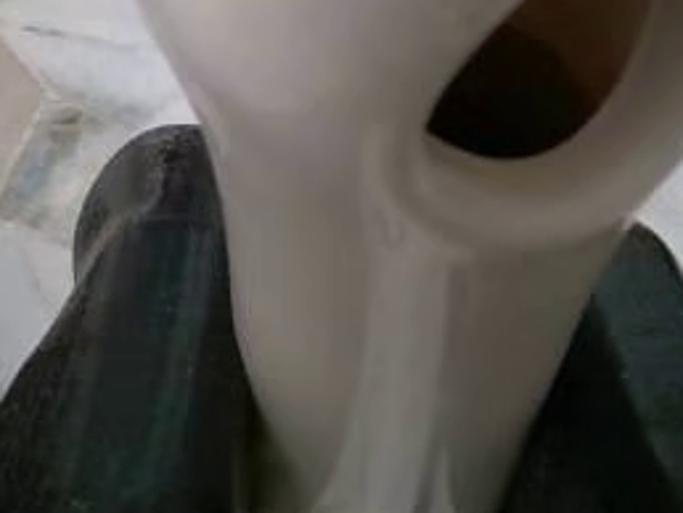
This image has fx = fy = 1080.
Q1. Is the point at (451, 390) less than 2 inches out from the lens?
(A) No (B) Yes
A1. A

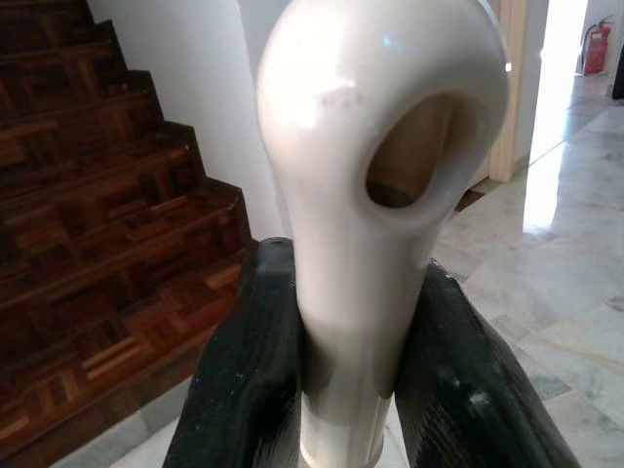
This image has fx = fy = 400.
Q2. Is the point at (114, 436) less than 44 inches out from the lens?
(A) Yes (B) No
A2. A

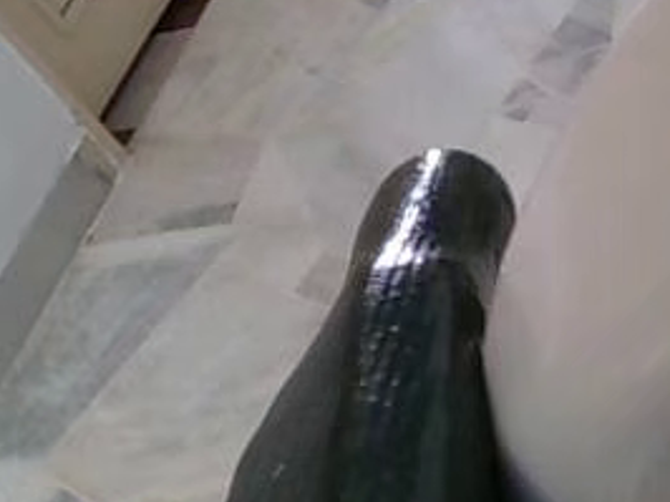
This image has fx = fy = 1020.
Q3. Is the point at (532, 397) less than 3.5 inches out from the lens?
(A) No (B) Yes
A3. B

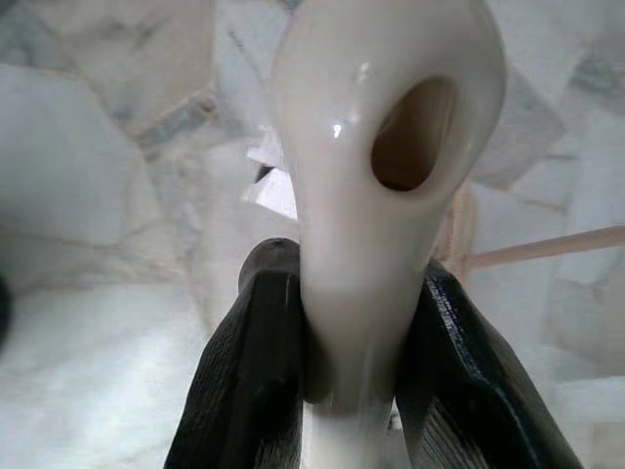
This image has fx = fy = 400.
Q4. Is the point at (556, 173) less than 50 inches out from the lens?
(A) No (B) Yes
A4. B

